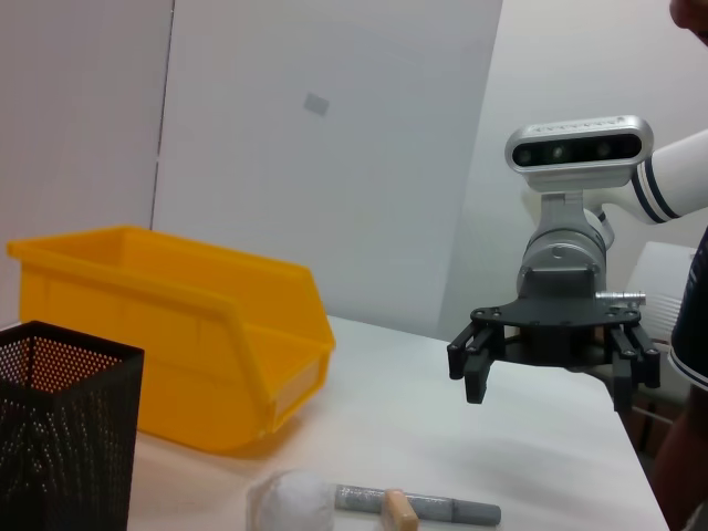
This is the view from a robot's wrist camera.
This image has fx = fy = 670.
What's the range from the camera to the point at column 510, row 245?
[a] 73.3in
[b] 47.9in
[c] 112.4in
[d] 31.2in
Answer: [c]
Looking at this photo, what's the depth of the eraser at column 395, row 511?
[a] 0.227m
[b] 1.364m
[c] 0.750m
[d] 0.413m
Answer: [d]
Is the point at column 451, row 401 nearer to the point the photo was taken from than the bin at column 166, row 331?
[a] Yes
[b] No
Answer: [b]
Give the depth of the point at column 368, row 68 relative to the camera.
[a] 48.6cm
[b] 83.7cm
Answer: [b]
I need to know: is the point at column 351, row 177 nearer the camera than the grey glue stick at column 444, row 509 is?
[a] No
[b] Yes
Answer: [a]
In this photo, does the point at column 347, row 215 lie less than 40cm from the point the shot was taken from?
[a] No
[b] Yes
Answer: [a]
